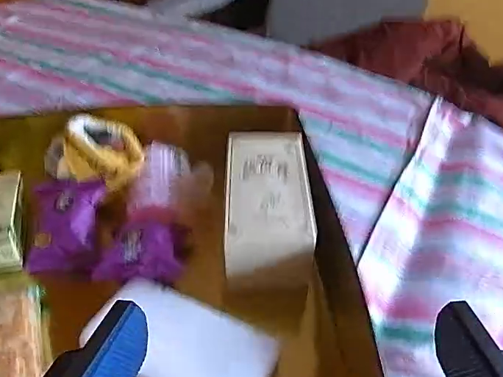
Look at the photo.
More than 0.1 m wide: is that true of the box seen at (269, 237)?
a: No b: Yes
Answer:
a: No
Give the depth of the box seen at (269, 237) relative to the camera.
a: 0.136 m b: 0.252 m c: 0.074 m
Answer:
b: 0.252 m
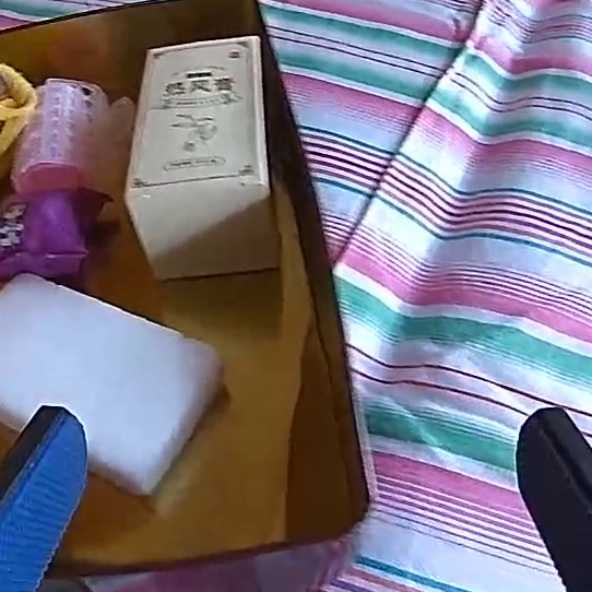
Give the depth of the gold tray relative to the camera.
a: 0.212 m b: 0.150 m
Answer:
a: 0.212 m
